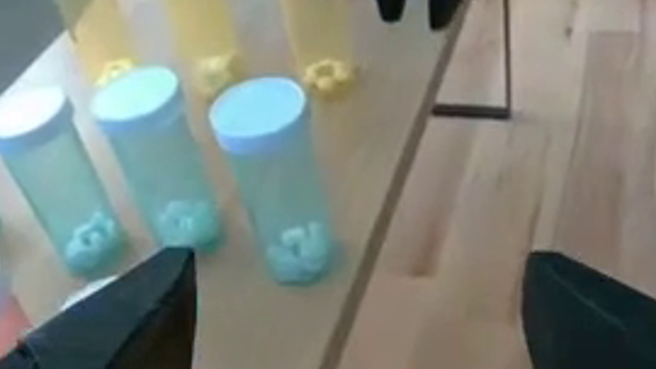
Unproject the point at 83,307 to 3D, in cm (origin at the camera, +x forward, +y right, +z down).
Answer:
(8.5, -2.6, 1.3)

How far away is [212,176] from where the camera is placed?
0.280 metres

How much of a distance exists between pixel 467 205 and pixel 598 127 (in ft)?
0.328

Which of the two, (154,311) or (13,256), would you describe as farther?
(13,256)

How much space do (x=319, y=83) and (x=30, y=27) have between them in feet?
7.981

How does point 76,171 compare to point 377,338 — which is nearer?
point 76,171

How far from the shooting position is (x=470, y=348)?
382 mm

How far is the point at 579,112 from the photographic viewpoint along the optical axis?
494mm

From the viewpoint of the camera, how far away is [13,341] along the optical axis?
0.592ft

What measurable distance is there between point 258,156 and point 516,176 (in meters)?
0.287

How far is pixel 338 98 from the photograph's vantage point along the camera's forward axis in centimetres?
30.4

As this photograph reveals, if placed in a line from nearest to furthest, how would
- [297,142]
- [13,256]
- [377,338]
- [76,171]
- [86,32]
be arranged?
1. [297,142]
2. [76,171]
3. [13,256]
4. [86,32]
5. [377,338]

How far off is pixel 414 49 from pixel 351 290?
0.125 metres

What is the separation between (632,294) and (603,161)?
15.22 inches

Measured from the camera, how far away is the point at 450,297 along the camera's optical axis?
40.6 centimetres

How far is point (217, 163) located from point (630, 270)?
22.8 centimetres

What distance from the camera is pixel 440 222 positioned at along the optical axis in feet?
1.464

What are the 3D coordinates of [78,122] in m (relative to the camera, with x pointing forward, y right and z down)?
(0.321, -0.103, -0.026)

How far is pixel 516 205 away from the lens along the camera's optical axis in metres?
0.445

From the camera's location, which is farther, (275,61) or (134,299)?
(275,61)

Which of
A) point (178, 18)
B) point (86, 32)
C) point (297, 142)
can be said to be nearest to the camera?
point (297, 142)

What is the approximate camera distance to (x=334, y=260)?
0.243 m

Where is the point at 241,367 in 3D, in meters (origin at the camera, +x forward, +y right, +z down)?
(0.219, -0.024, 0.051)
